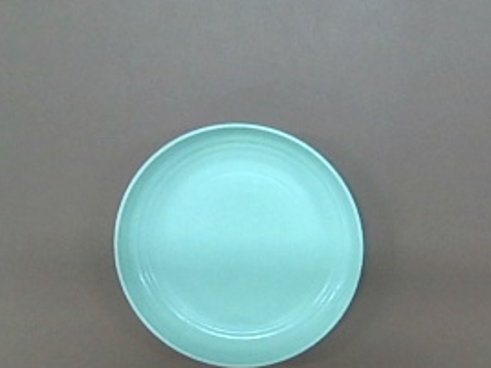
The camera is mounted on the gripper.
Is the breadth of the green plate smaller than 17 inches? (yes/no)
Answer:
Yes
